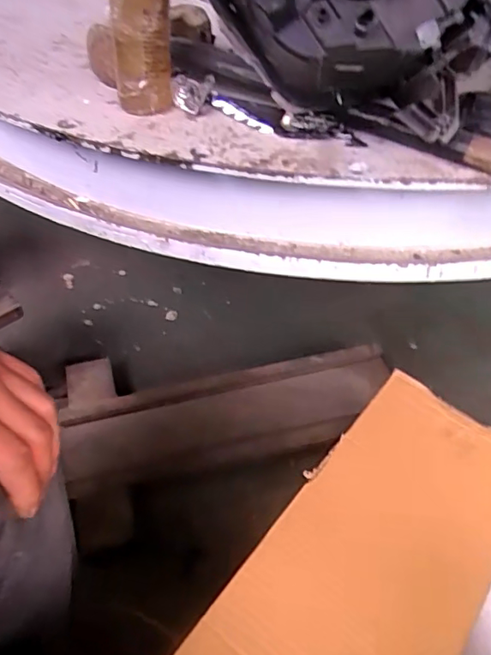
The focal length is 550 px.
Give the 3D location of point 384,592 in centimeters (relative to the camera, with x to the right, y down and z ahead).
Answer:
(10.9, 20.9, 44.9)

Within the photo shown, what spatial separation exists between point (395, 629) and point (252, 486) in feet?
1.43

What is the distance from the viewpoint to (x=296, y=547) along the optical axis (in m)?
0.46

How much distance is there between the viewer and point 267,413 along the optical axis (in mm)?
946

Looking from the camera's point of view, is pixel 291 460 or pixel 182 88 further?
pixel 291 460

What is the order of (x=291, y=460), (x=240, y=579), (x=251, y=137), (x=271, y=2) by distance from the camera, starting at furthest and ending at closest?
(x=291, y=460) → (x=251, y=137) → (x=240, y=579) → (x=271, y=2)

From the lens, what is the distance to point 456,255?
61.2cm

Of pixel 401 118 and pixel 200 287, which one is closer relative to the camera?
pixel 401 118

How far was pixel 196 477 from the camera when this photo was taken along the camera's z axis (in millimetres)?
847

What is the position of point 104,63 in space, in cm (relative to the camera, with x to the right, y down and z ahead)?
(-15.7, -29.5, 59.2)

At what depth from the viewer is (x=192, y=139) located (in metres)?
0.53

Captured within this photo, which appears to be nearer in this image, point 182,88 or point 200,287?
point 182,88

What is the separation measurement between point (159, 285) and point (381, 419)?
0.72 m

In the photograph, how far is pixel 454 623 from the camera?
0.44 metres

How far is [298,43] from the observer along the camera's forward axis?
1.274 ft

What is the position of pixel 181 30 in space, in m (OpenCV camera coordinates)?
(-0.077, -0.354, 0.635)

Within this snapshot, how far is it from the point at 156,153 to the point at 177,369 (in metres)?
0.56

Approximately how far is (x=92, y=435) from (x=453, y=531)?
56.1 centimetres

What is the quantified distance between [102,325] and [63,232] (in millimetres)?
276

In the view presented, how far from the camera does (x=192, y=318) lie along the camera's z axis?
3.727 feet

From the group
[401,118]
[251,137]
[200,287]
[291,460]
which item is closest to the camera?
[401,118]

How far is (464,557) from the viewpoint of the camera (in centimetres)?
47.9

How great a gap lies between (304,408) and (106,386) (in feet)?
1.14
